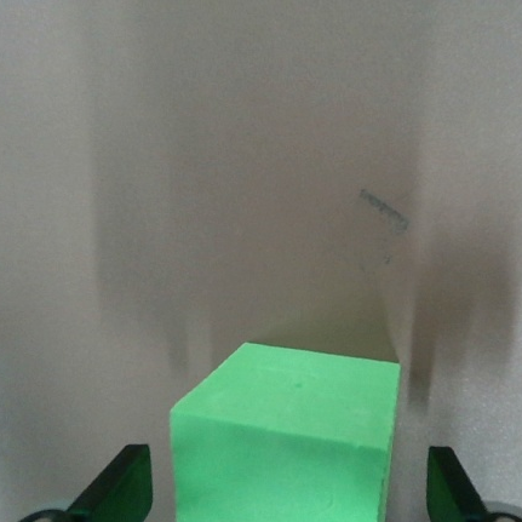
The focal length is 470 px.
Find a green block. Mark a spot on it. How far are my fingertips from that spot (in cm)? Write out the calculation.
Where the fingertips would meet: pixel (289, 473), depth ~ 16.4 cm
Green block: pixel (284, 435), depth ~ 12.3 cm
Forward = object depth - fingertip depth = 12.3 - 16.4 = -4.1 cm
Right of the fingertips ~ 0.1 cm
Down from the fingertips ~ -2.6 cm
Distance = sqrt(forward**2 + right**2 + down**2) = sqrt((-4.1)**2 + 0.1**2 + (-2.6)**2) = 4.9 cm
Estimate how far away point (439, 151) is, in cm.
15.4
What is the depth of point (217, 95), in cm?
16.5
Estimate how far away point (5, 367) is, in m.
0.21
